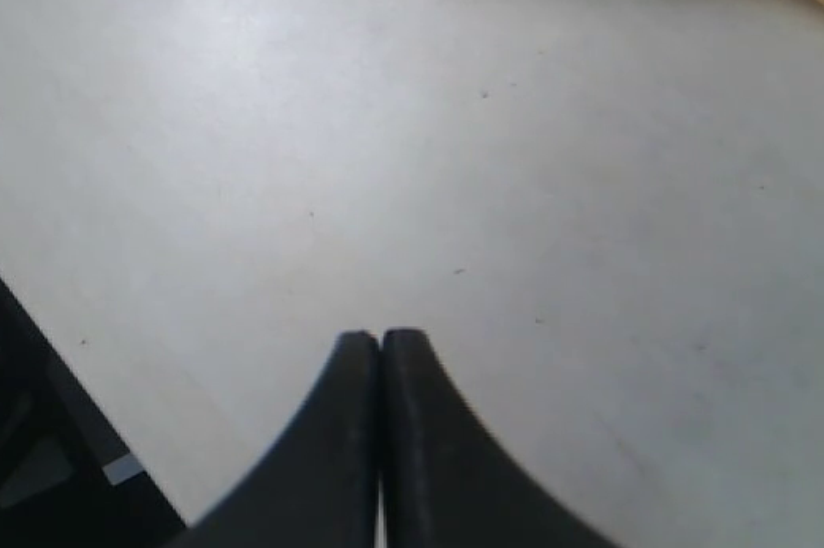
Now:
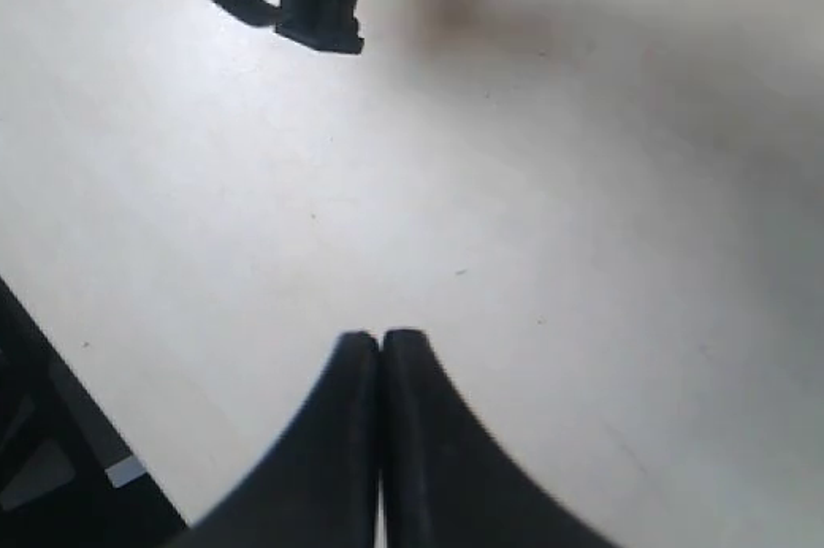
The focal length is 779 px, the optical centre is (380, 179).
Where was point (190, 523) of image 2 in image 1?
[189, 522]
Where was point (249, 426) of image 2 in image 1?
[248, 425]
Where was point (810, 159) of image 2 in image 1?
[810, 159]
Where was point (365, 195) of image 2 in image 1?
[364, 194]
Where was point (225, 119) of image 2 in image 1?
[224, 117]
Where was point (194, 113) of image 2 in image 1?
[192, 110]
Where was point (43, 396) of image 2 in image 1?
[41, 394]
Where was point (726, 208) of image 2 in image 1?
[726, 208]
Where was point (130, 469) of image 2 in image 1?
[128, 467]
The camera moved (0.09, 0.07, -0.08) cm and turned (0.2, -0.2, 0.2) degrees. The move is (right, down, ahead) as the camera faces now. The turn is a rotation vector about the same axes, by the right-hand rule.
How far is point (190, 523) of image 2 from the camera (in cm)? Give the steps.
Match in image 1: (189, 522)
Lens distortion: small
Without the rotation = (189, 522) rotated by (-0.2, 0.2, -0.2) degrees = (193, 526)
Parallax in x = 193 − 190 = 3 px, too small to triangulate
Depth by eye ≈ 35.1 cm
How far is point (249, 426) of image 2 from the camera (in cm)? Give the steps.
Match in image 1: (248, 425)
Lens distortion: small
Without the rotation = (248, 425) rotated by (-0.2, 0.2, -0.2) degrees = (252, 428)
Parallax in x = 252 − 249 = 3 px, too small to triangulate
Depth by eye ≈ 35.4 cm
